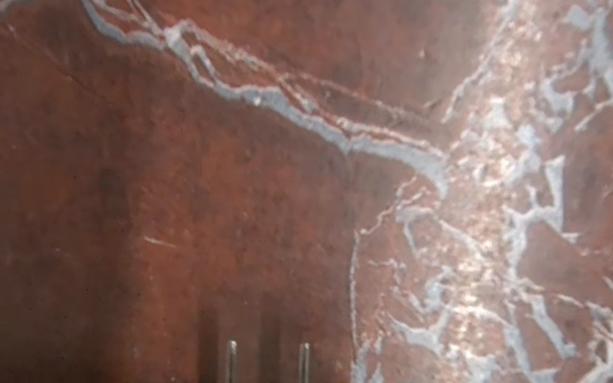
camera depth of the point at [15, 224]: 0.099 meters
distance from the point at [295, 222] to the point at [67, 55]: 0.052 meters
distance camera to the point at [67, 55]: 0.098 meters
camera depth of the point at [427, 203]: 0.103 meters
the point at [93, 46] camera depth: 0.098 meters
